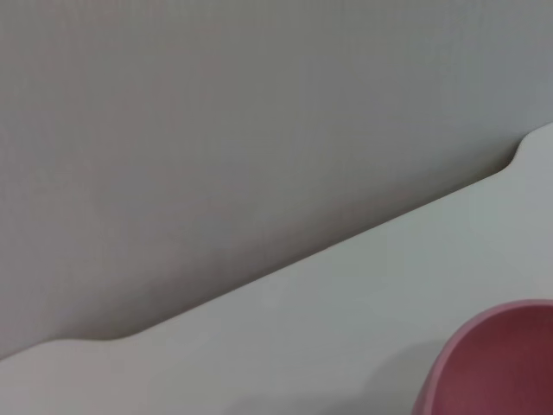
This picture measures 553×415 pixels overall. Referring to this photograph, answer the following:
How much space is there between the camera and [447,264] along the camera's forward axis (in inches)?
14.25

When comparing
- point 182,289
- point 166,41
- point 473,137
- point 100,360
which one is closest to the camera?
point 166,41

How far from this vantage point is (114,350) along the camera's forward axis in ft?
1.111

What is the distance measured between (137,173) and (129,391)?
13.2 cm

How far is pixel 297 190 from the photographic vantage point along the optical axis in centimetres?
36.4

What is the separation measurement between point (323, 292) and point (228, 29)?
7.12 inches

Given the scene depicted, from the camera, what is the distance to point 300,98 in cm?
31.4

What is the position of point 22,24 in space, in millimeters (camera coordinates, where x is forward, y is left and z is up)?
(221, 103, 77)

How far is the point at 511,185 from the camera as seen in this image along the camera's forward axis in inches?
16.13

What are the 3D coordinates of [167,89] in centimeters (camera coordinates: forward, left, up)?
(27.0, 5.3, 6.1)

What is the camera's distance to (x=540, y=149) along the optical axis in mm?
436

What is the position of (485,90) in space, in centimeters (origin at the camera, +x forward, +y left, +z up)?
(38.9, -15.7, 8.7)

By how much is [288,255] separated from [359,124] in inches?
4.61

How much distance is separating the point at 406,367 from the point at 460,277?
78mm

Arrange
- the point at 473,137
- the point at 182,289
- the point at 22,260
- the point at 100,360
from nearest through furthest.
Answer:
1. the point at 22,260
2. the point at 100,360
3. the point at 182,289
4. the point at 473,137

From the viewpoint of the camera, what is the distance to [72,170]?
0.275 m

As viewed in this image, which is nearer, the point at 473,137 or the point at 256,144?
the point at 256,144

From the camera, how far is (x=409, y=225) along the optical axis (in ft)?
1.280

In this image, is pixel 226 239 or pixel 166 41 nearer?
pixel 166 41

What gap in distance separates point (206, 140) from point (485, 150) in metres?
0.253

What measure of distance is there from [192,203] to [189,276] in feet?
0.217

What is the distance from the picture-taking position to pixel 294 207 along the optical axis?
37.4 centimetres

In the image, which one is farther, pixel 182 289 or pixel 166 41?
pixel 182 289
